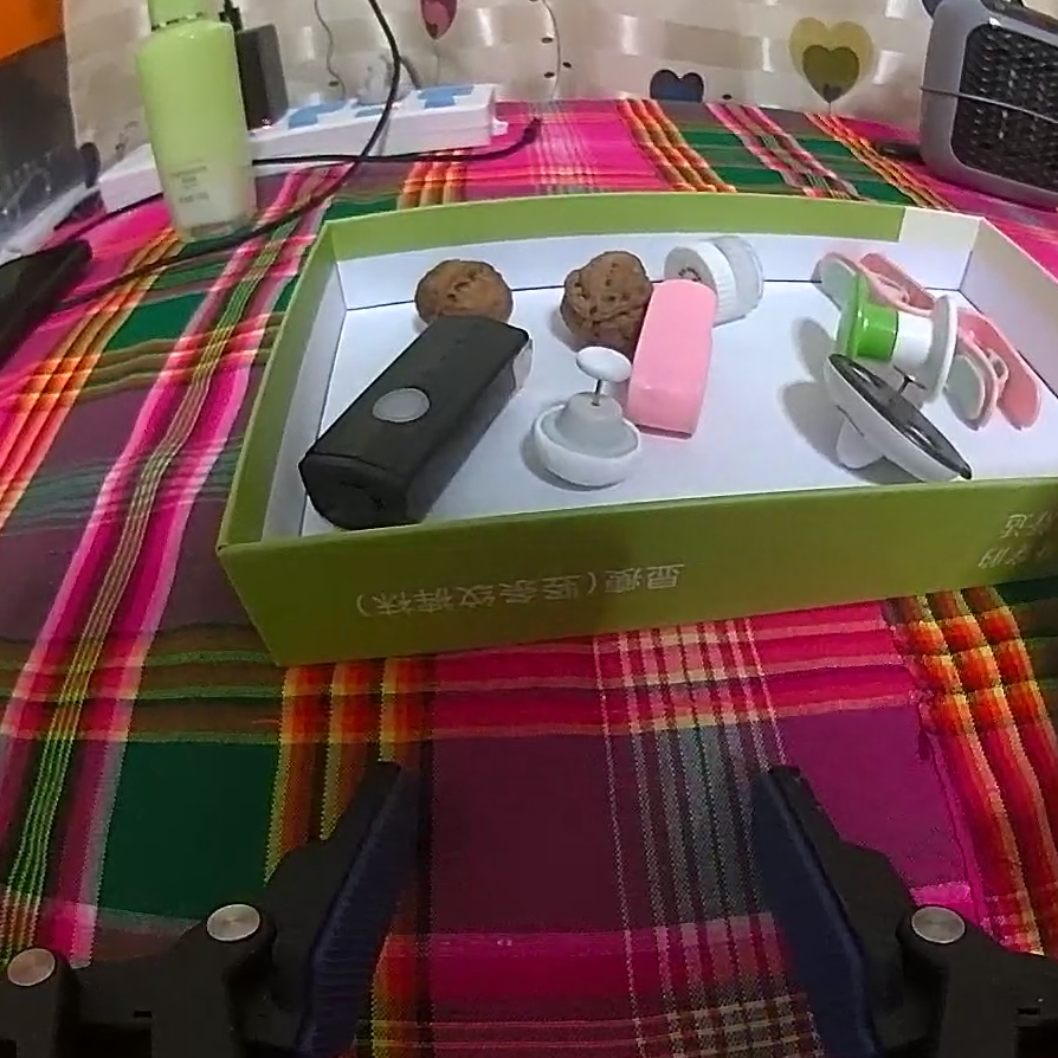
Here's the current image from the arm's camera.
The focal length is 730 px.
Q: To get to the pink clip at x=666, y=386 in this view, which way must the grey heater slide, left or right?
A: Left.
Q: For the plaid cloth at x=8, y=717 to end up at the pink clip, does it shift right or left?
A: Right.
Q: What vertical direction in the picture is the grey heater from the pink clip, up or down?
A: Up.
